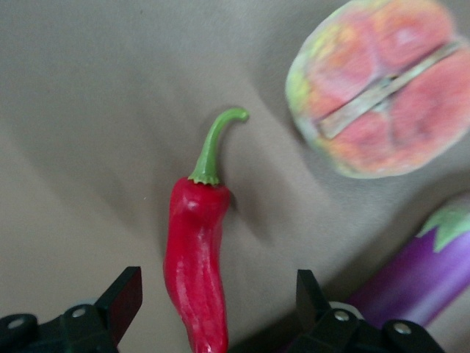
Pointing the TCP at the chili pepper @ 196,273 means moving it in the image up.
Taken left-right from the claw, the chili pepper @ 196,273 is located 1.3 cm left.
